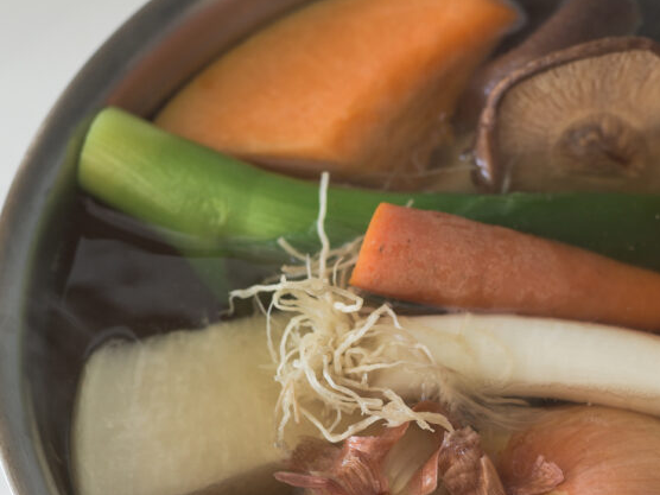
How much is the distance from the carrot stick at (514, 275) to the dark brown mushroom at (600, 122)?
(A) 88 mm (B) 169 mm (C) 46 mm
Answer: C
